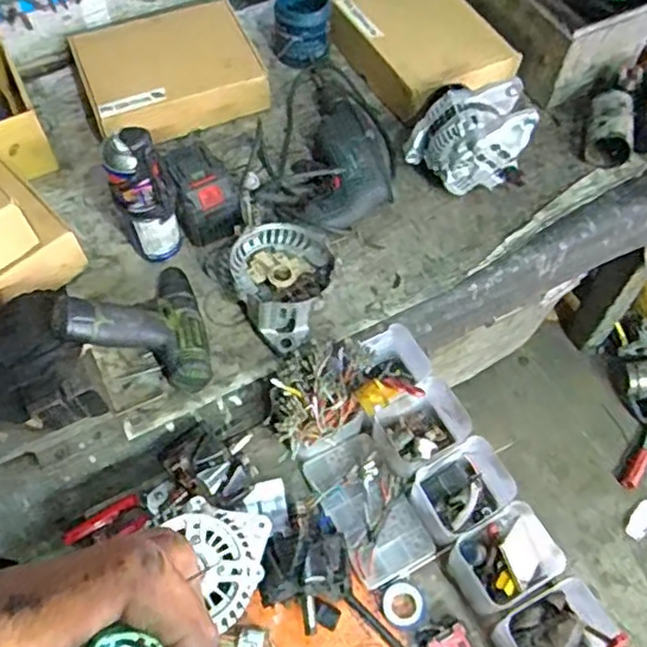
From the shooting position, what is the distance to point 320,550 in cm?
73.5

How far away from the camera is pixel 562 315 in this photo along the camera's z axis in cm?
151.7

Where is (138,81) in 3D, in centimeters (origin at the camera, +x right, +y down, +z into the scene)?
(-28.7, -37.5, 102.6)

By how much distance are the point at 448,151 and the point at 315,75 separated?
0.32 metres

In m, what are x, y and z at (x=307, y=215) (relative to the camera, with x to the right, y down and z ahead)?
(-0.022, -0.153, 0.935)

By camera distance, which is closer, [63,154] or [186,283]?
[186,283]

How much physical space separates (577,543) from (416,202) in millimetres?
810

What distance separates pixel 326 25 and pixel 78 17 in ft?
1.35

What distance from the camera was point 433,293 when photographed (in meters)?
0.94

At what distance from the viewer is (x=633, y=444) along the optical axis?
142.6 centimetres

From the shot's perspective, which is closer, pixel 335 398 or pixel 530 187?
pixel 335 398

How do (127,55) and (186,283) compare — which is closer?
(186,283)

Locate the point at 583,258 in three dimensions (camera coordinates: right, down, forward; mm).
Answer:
(412, -102, 1043)

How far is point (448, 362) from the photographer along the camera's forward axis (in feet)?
4.21

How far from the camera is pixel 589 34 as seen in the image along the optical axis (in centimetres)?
102.1

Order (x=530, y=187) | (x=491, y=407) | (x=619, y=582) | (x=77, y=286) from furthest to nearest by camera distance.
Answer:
(x=491, y=407) → (x=619, y=582) → (x=530, y=187) → (x=77, y=286)

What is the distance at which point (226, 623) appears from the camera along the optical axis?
0.69m

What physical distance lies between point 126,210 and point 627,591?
45.99 inches

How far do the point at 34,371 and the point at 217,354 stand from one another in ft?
0.75

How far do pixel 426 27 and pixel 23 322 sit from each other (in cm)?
83.3

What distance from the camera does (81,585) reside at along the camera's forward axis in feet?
0.60

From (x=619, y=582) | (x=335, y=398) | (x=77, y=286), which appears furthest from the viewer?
(x=619, y=582)

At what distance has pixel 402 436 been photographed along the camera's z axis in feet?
2.60
